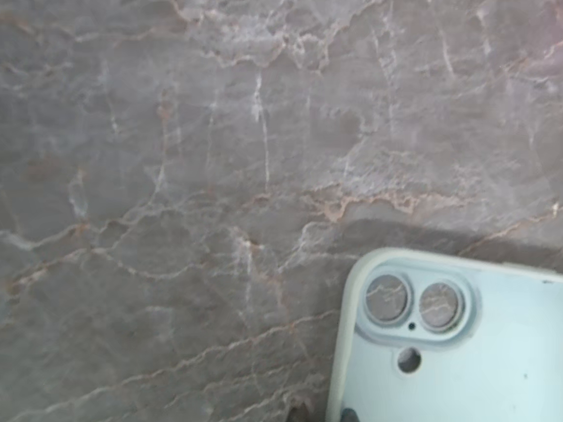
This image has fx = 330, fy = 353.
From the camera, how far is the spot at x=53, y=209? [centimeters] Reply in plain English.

Along the camera's viewing axis, the spot at x=53, y=209 is 9.6 centimeters out.

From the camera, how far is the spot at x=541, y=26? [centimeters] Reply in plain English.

Along the camera's viewing axis, the spot at x=541, y=26 is 10.6 centimeters out.

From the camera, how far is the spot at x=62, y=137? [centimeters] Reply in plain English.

Along the camera's viewing axis, the spot at x=62, y=137 is 9.8 centimeters out.

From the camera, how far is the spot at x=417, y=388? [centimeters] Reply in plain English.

Along the camera's viewing axis, the spot at x=417, y=388 is 9.5 centimeters out.

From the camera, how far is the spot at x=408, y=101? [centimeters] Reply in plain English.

Along the camera's viewing axis, the spot at x=408, y=101 is 10.2 centimeters out.

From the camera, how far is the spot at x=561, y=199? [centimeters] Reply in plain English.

Along the camera's viewing axis, the spot at x=561, y=199 is 10.2 centimeters out.

